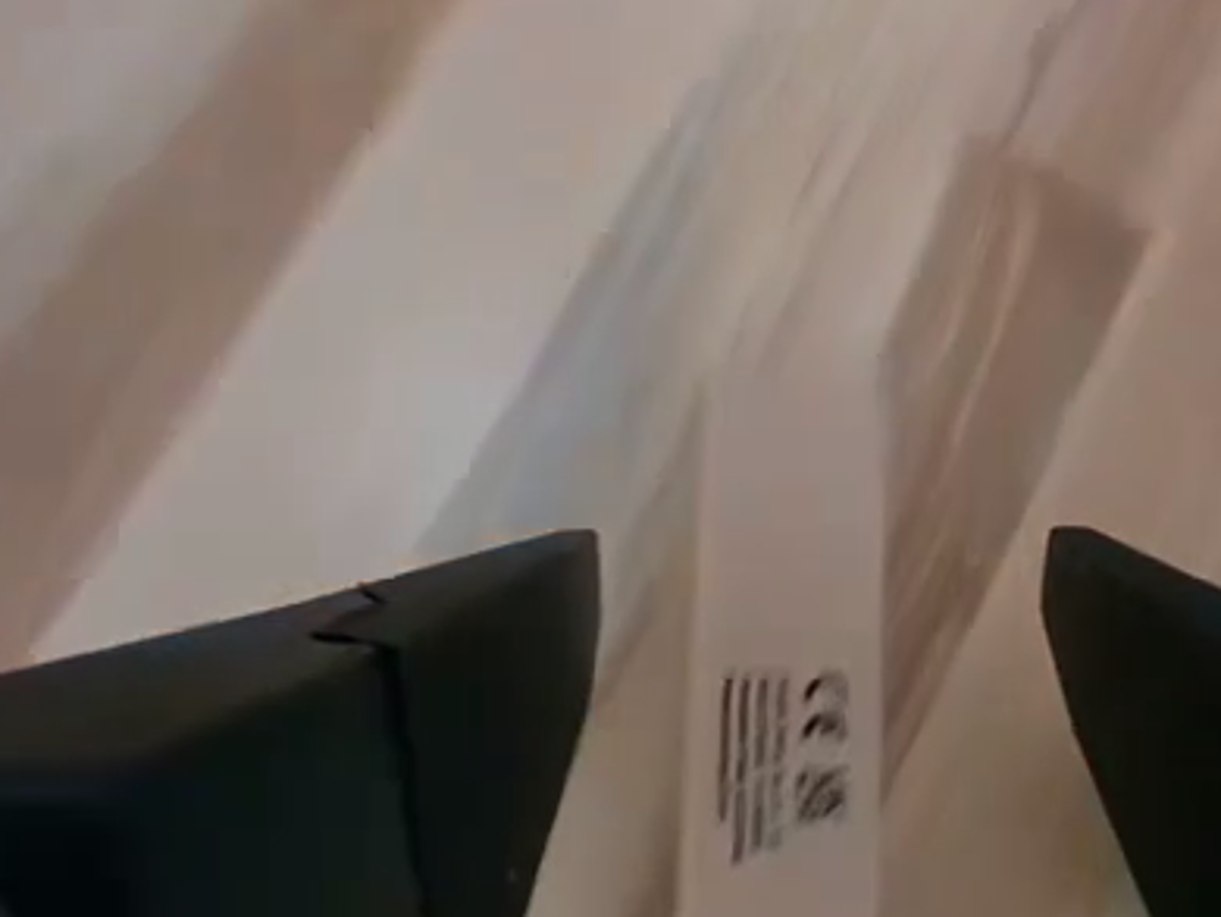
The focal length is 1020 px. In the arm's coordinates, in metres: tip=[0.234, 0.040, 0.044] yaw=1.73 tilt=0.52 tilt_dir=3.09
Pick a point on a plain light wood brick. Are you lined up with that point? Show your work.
Plain light wood brick: at (796, 624)
Going straight down, the gripper lands at: (748, 573)
Error right in the picture ≈ 0.009 m
Error up in the picture ≈ -0.008 m
Picture right, in the arm's axes = (cos(yaw), sin(yaw)) = (cos(1.73), sin(1.73)) = (-0.159, 0.987)
Picture up, in the arm's axes = (-sin(yaw), cos(yaw)) = (-0.987, -0.159)
Move = error right * picture right + error up * picture up = 0.009 * (-0.159, 0.987) + (-0.008) * (-0.987, -0.159) = (0.006, 0.010) m
Goal = tip + move = (0.234, 0.040) + (0.006, 0.010) = (0.240, 0.050) m
Length of the move = sqrt(0.006^2 + 0.010^2) = 0.012 m
Lined up (within 0.02 m)? 0.012 < 0.02, so yes
